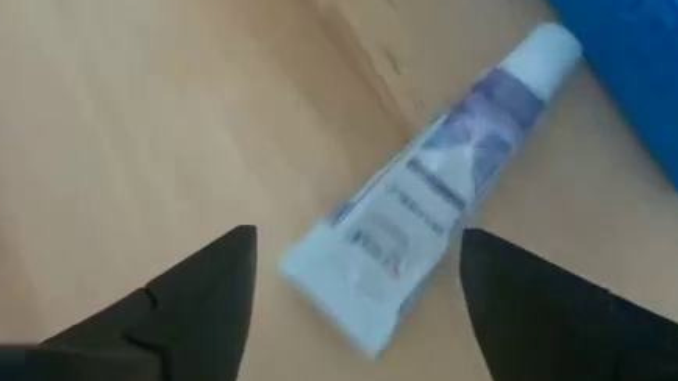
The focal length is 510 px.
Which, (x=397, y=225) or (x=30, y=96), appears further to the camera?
(x=30, y=96)

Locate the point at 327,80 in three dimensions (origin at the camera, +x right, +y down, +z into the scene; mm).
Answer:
(-4, -35, 159)

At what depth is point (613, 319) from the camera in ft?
0.225

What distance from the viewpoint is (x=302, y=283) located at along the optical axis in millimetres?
144

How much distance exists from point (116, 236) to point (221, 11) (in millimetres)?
81

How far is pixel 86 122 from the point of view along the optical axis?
16.2 centimetres

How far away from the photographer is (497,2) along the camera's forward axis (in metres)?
0.159

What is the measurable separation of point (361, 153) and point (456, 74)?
3.9 centimetres

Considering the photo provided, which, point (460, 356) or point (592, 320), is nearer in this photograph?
point (592, 320)

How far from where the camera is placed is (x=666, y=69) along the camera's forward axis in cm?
12.0

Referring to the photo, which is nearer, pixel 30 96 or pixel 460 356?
pixel 460 356

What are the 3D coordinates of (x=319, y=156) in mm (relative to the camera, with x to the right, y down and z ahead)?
(-6, -10, 155)

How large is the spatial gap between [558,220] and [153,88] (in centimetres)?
13.1

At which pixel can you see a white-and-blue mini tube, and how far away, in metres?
[431,192], 0.134 metres

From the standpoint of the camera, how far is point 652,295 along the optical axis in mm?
143

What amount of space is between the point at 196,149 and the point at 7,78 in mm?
74

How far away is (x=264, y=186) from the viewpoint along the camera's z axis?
155 mm

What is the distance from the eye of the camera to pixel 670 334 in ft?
0.214
